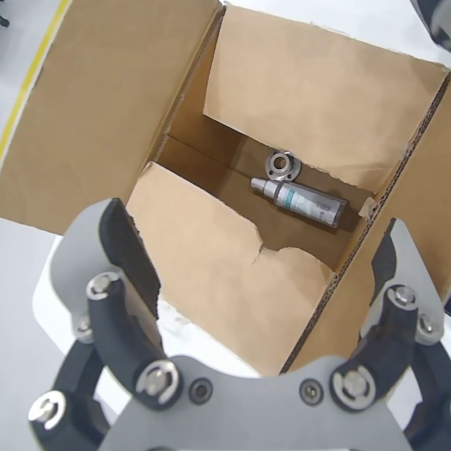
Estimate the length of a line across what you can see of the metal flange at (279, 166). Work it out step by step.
Actual size ~ 5.4 cm
Edges: (265, 166), (301, 166)
Size in pixels = 301 - 265 = 36 px
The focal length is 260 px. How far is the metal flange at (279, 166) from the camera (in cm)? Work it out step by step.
Depth = focal length * actual size / size in pixels = 260 * 5.4 / 36 = 39.0 cm
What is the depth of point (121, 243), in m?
0.096
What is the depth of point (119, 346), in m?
0.066
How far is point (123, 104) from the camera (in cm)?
27.1
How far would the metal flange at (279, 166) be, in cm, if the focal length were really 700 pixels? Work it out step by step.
Depth = focal length * actual size / size in pixels = 700 * 5.4 / 36 = 105.0 cm
